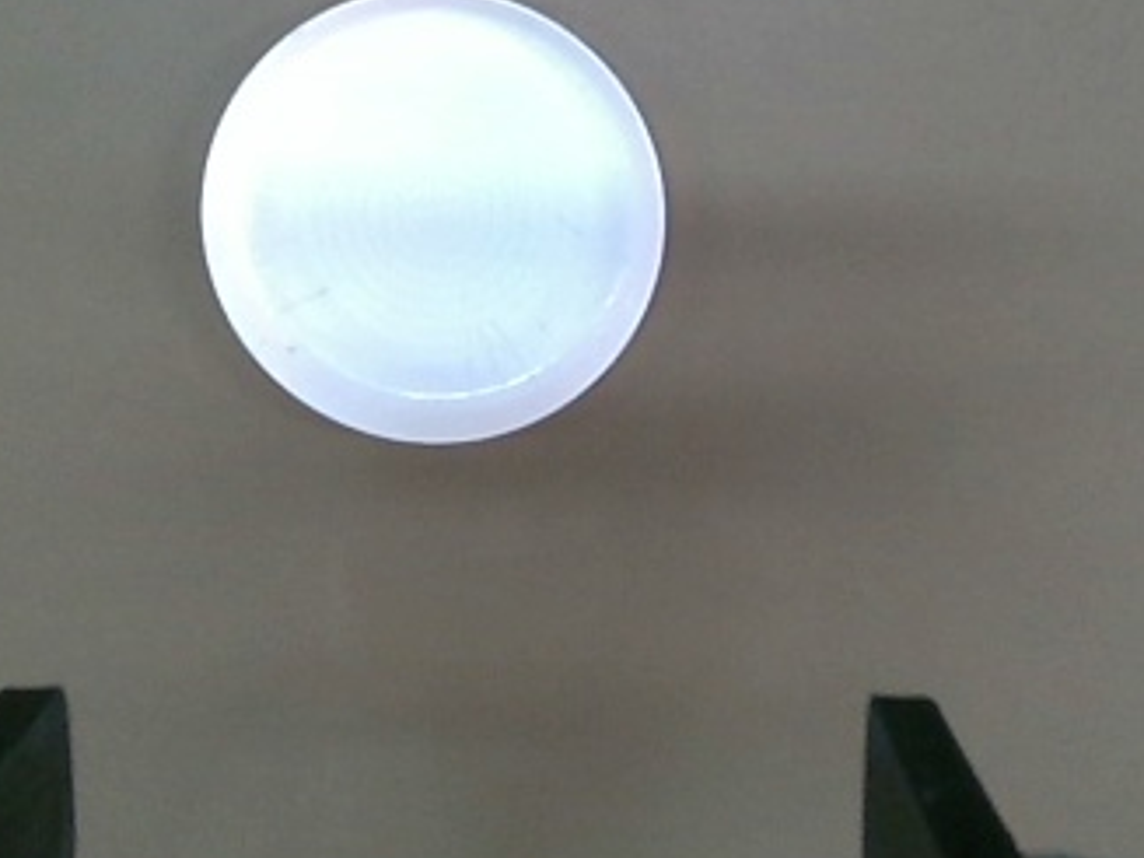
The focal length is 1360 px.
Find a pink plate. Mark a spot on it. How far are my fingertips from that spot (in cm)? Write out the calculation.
Where the fingertips would meet: at (482, 730), depth ~ 16.4 cm
Pink plate: at (435, 215), depth ~ 54.6 cm
Ahead = object depth - fingertip depth = 54.6 - 16.4 = 38.2 cm
Right of the fingertips ~ -4.4 cm
Down from the fingertips ~ -6.8 cm
Distance = sqrt(ahead**2 + right**2 + down**2) = sqrt(38.2**2 + (-4.4)**2 + (-6.8)**2) = 39.0 cm
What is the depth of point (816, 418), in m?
0.568
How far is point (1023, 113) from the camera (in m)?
0.547
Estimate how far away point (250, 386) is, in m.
0.565
